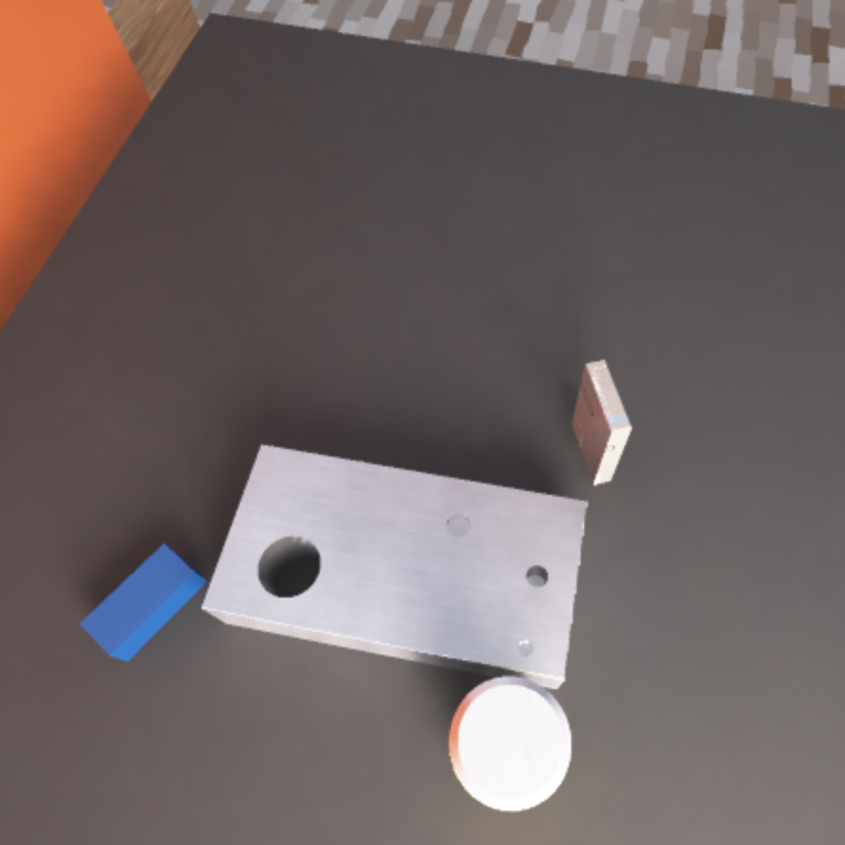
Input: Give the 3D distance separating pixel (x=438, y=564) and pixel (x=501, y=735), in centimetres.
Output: Approx. 14 cm
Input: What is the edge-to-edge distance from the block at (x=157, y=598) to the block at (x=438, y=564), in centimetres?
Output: Approx. 2 cm
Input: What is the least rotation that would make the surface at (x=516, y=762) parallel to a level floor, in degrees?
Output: Approx. 0°
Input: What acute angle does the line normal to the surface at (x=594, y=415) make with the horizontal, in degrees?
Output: Approx. 1°
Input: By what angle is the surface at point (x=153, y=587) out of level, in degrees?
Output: Approx. 0°
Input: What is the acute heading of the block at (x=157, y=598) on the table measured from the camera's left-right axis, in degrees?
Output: Approx. 49°
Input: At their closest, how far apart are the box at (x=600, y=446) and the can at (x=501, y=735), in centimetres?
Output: Approx. 16 cm
